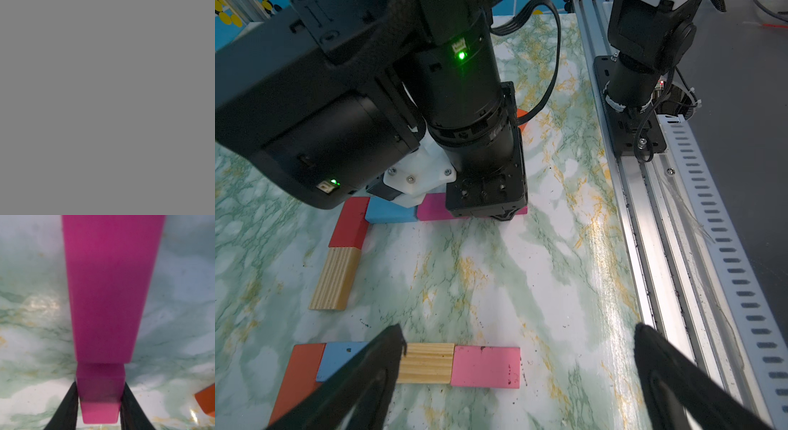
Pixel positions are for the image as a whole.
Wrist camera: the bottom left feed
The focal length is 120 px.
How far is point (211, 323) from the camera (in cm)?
6.8
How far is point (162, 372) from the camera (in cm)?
9.1
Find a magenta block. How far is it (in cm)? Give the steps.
Position in the image: (100, 391)
Edges: (77, 392), (122, 394)
Size in pixels = √((122 - 77)² + (394 - 392)²) = 45 px
Real size ≈ 2.8 cm
Distance = focal length · real size / size in pixels = 120 · 2.8 / 45 = 7.5 cm
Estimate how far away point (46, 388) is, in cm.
10.0
